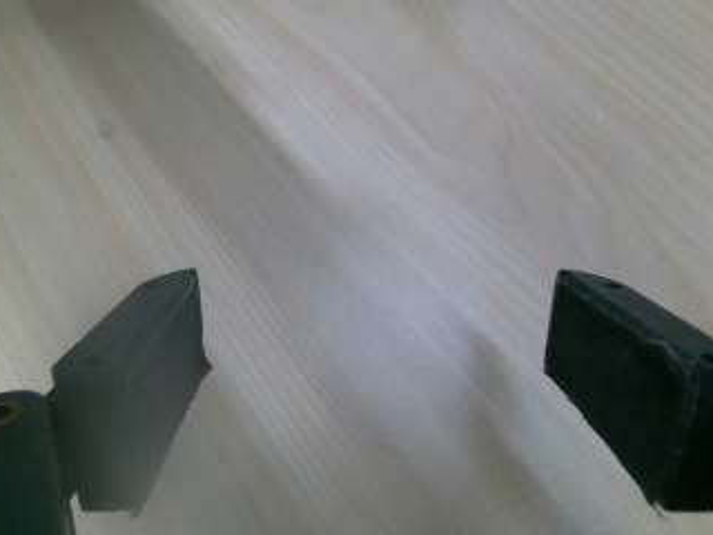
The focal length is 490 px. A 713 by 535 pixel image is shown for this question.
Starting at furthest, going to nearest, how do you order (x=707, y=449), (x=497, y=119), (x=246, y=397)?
(x=497, y=119)
(x=246, y=397)
(x=707, y=449)

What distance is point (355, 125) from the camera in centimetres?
15.9

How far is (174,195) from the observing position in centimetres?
15.2

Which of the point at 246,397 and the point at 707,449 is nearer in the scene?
the point at 707,449

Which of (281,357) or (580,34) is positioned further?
(580,34)

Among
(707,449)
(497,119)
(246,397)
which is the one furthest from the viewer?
(497,119)

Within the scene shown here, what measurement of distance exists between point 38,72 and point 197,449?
146 mm

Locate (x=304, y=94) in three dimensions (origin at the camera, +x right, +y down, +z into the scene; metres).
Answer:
(-0.018, -0.059, 0.163)

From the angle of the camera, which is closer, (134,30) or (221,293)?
(221,293)

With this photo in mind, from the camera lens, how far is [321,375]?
0.133 metres

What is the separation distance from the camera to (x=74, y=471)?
6.5 cm

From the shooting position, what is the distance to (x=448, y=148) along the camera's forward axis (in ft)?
0.510

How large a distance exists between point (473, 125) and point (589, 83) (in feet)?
0.137

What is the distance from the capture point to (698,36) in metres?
0.167

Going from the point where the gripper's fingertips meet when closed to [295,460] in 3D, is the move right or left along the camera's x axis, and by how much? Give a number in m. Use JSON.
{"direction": "left", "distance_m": 0.020}

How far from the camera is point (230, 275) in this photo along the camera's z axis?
143mm

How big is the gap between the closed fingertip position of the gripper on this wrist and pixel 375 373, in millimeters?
31

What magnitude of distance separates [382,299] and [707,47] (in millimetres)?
139

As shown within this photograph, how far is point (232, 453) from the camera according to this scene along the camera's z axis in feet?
0.418

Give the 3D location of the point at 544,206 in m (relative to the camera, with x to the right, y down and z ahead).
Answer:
(0.056, -0.018, 0.148)

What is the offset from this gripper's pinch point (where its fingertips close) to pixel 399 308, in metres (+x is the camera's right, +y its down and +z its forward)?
(0.009, 0.005, 0.026)

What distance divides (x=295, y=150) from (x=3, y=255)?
0.320 ft

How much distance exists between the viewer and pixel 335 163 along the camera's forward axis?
0.154m

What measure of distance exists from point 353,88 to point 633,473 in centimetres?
13.4

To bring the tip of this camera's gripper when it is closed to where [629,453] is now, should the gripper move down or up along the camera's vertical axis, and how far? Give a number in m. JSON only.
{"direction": "down", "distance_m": 0.023}

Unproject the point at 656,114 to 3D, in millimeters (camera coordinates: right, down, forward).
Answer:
(95, -49, 158)

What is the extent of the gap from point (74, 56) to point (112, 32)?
1.7 centimetres
